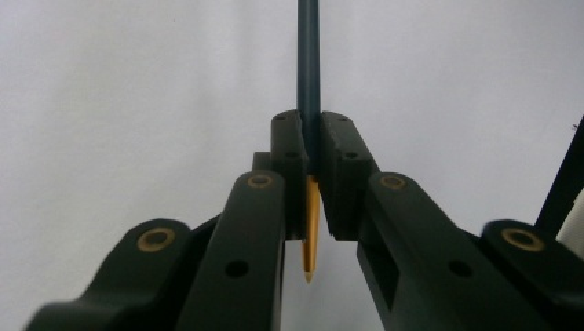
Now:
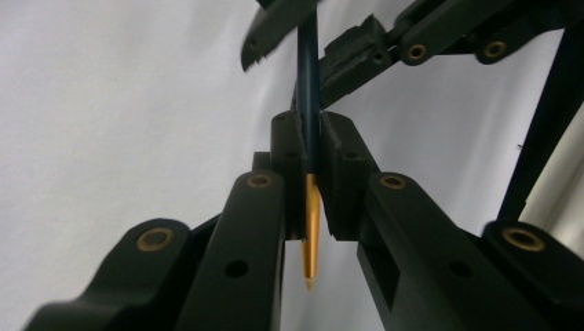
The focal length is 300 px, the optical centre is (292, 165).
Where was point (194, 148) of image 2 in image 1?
[243, 87]
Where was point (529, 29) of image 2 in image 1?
moved
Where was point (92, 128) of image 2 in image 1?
[150, 61]
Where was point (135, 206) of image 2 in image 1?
[182, 138]
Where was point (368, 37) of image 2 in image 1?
moved
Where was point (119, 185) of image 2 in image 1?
[169, 116]
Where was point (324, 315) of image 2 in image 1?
[359, 270]
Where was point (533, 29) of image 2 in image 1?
moved
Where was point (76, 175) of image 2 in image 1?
[131, 103]
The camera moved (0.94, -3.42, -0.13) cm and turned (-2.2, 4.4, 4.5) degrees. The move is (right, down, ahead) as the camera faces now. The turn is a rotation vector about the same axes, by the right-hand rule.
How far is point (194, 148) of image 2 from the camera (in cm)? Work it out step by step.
In image 1: (243, 87)
Lens distortion: small
Corrected for the turn = (243, 87) rotated by (2.2, -4.4, -4.5) degrees = (212, 78)
Disparity in y = 78 - 148 = -70 px
Pixels from centre = 78 - 165 = -87 px
Depth = (focal length × move down - pixels from centre × move ahead) / disparity = (300 × (-3.42) - (-87) × (-0.13)) / (-70) = (-1026 - 11.31) / (-70) = -1037.31 / (-70) = 14.8 cm
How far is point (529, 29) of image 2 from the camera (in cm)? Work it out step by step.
In image 1: it moved, so can't triangulate
Depth ≈ 9.2 cm
